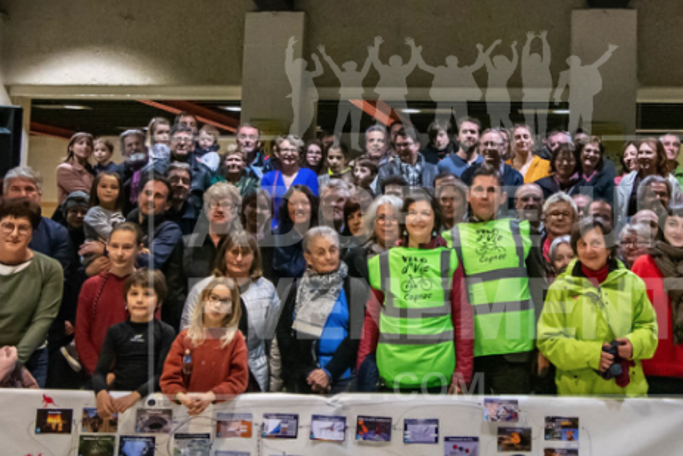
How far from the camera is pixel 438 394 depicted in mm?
3157

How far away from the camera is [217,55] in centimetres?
816

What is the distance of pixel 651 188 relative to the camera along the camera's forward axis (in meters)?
4.54

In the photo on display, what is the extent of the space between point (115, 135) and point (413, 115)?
32.9 ft

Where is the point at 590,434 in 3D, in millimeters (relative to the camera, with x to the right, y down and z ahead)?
(1012, 842, 2987)

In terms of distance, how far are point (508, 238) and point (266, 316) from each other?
118cm

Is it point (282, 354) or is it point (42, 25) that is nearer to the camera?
point (282, 354)

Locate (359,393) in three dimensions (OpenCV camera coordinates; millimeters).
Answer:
(81, 712, 3286)

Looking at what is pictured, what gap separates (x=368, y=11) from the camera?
7725mm

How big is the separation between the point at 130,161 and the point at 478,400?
10.6 ft

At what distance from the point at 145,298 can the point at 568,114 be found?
18.1 feet

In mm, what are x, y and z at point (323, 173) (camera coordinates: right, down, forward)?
(-130, -427, 5959)

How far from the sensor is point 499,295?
333 centimetres

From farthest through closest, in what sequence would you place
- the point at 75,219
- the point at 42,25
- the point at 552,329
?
the point at 42,25
the point at 75,219
the point at 552,329

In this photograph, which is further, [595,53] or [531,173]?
[595,53]

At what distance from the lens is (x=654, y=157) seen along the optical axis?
4.94 meters

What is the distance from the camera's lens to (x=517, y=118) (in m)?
9.41

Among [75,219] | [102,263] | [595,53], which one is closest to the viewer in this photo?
[102,263]

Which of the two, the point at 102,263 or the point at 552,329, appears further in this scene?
the point at 102,263

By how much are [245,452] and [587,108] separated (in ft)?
17.2

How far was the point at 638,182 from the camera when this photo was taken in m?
4.98

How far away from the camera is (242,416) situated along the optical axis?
3.13 m

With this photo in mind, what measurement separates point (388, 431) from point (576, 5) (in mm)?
5672
